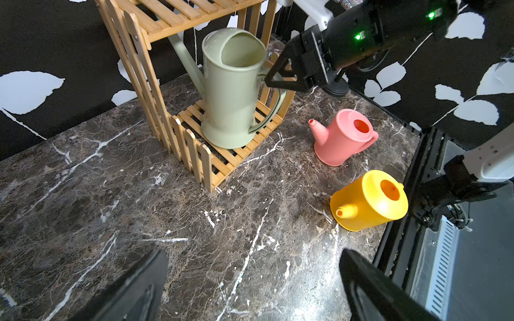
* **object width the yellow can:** 9.8cm
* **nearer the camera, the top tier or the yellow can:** the top tier
